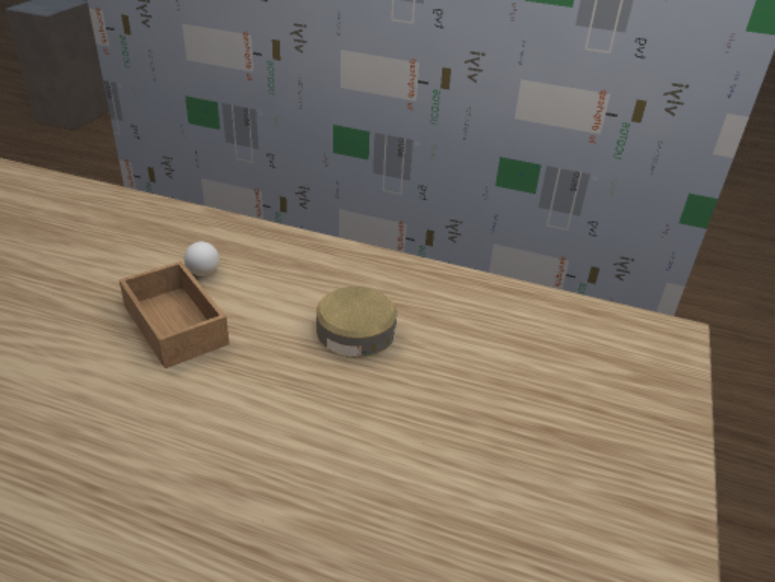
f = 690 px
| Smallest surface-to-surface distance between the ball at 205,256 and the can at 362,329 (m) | 0.15 |
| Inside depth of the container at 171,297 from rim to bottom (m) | 0.03 |
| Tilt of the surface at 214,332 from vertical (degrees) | 0 |
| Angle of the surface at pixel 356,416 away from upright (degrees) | 90 |
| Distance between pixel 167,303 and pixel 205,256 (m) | 0.07 |
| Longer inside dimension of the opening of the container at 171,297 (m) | 0.11 |
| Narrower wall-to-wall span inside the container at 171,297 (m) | 0.06 |
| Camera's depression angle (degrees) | 36 |
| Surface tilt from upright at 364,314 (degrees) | 90 |
